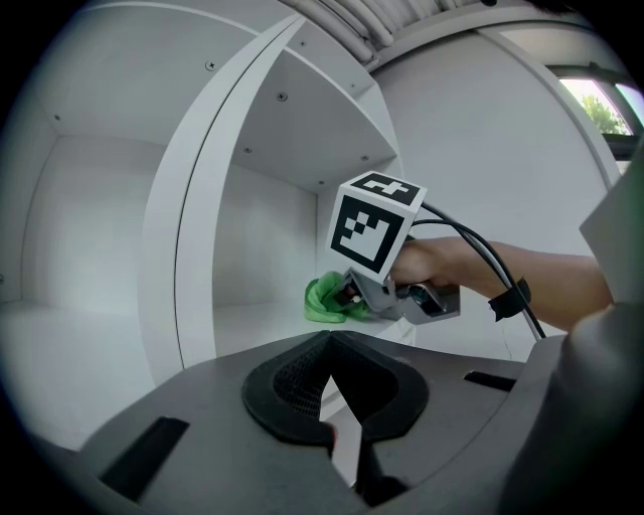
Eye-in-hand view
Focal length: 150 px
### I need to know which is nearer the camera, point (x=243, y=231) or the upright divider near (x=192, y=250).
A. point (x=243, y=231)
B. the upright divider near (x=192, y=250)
B

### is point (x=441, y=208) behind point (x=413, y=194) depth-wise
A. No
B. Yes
B

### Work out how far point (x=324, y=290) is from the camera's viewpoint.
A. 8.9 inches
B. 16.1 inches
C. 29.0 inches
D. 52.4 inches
A

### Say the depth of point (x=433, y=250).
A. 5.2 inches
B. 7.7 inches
A

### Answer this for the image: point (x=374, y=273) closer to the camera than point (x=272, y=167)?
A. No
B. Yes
B

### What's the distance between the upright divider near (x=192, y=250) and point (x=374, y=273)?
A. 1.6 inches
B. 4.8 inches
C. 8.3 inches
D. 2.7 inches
B

